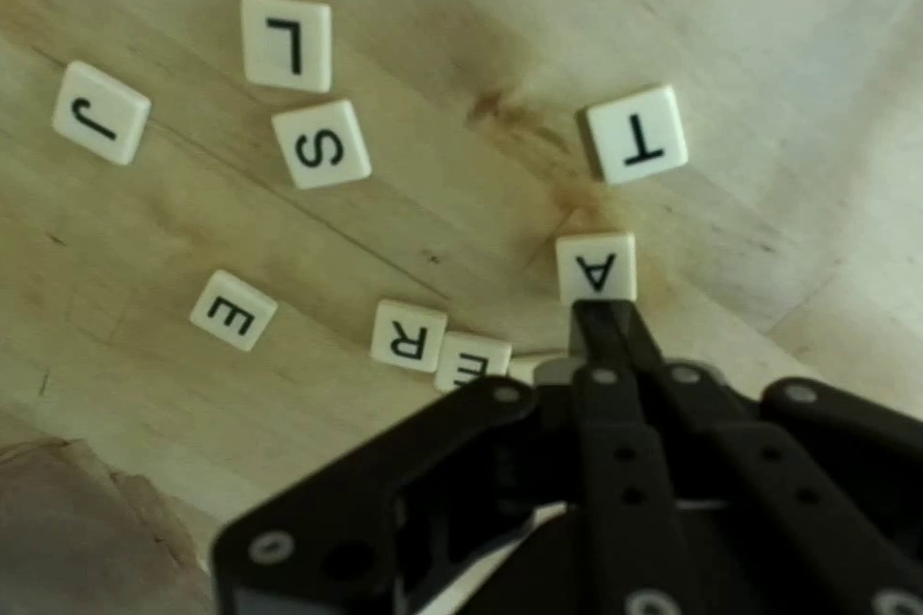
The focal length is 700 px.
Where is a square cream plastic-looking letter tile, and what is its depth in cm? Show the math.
Position in the image: (412, 326)
Opposite edges: (373, 328), (441, 343)
Span in the image = sqrt((441 - 373)^2 + (343 - 328)^2) = 70 px
Real span ≈ 1.9 cm
Depth = focal length * real span / span in the image = 700 * 1.9 / 70 = 19.0 cm
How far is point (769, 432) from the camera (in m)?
0.102
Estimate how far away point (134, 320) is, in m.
0.198
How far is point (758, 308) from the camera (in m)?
0.177
